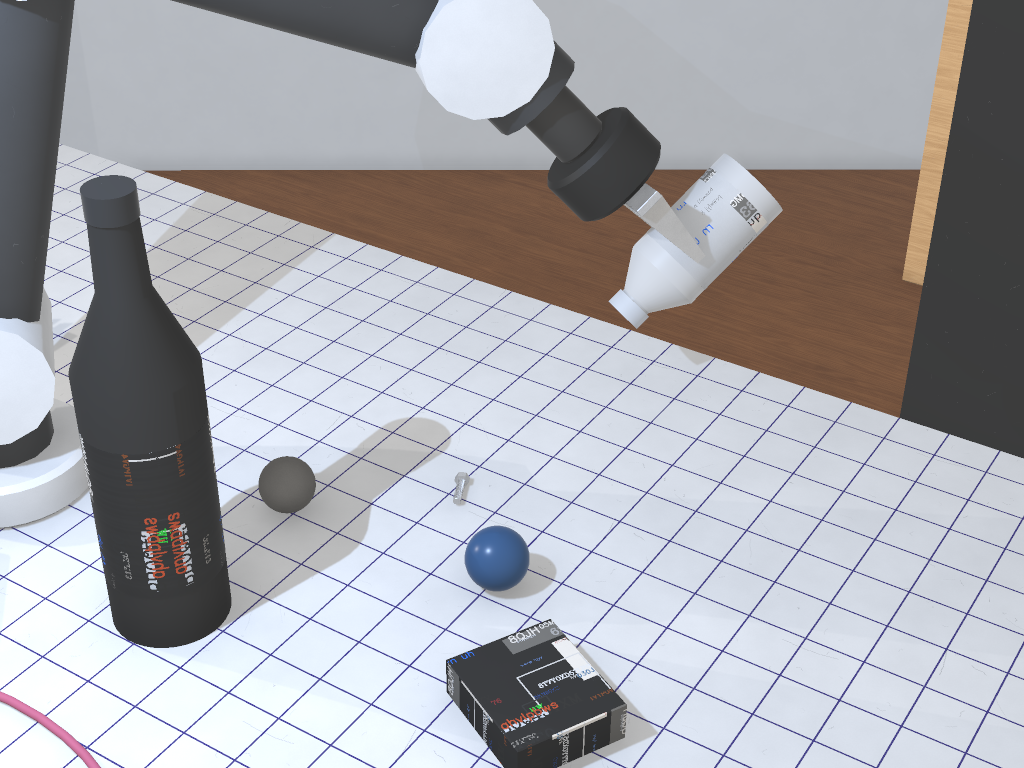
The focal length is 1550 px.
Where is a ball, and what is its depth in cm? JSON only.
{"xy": [287, 484], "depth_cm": 105.9}
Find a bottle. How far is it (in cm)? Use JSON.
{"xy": [146, 439], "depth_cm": 88.3}
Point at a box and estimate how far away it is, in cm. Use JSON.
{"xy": [535, 698], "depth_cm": 89.6}
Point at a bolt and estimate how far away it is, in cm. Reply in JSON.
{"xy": [460, 486], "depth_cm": 109.8}
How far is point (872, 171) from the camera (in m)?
3.269
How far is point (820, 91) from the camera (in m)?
3.178
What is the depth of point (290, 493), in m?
1.060
